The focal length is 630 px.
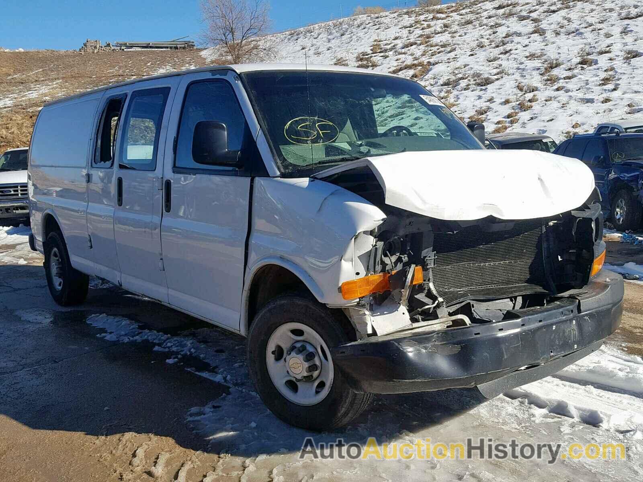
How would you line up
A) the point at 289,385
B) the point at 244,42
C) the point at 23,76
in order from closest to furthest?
the point at 289,385
the point at 244,42
the point at 23,76

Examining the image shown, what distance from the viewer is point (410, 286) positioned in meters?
3.30

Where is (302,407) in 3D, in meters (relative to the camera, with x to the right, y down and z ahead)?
(-0.11, 0.96, 3.64)

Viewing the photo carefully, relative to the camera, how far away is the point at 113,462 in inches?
138

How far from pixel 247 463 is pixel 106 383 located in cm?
176

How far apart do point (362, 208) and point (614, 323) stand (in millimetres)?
1820

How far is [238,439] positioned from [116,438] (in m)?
0.77

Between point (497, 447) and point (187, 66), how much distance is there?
43361mm

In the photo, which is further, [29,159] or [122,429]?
[29,159]

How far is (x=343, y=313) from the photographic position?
3.37m

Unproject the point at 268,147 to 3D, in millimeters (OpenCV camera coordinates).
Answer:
(-329, -580, 3895)

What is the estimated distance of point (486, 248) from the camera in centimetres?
369

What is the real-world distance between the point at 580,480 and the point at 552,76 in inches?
1030

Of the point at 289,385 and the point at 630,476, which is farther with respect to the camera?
the point at 289,385

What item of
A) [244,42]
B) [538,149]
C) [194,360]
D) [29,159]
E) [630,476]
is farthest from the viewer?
[244,42]

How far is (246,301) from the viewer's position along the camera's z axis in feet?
13.1

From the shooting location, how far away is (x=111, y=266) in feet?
18.6

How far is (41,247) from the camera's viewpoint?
7.39 m

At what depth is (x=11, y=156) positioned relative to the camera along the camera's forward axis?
15.5m

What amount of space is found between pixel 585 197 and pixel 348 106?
1.69 m

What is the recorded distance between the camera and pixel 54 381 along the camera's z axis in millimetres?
4789

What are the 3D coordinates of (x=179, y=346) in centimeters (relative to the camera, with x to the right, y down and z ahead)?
(-123, 92, 547)

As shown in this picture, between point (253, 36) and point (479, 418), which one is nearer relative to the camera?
point (479, 418)
